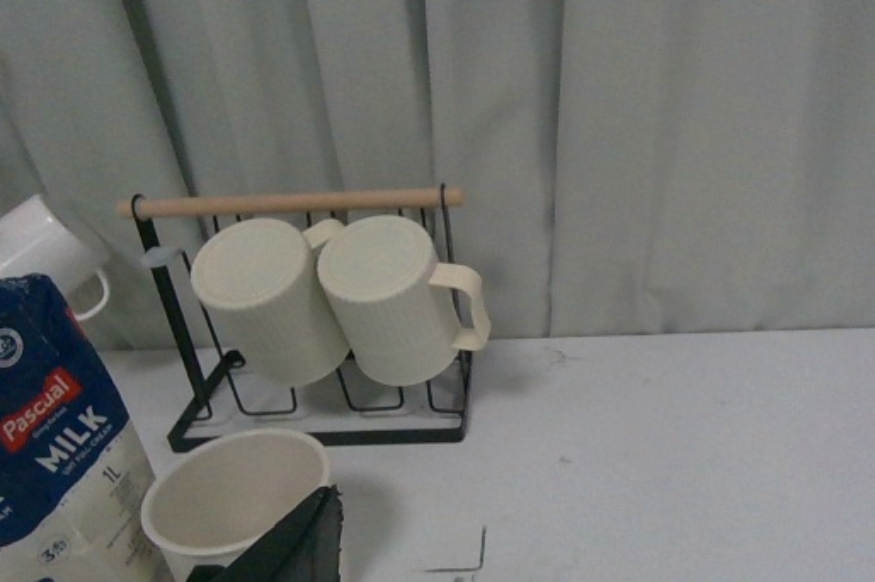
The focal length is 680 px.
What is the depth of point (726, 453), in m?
0.498
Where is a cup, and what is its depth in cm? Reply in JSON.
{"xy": [240, 482], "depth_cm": 40.1}
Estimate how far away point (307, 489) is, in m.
0.396
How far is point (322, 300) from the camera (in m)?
0.443
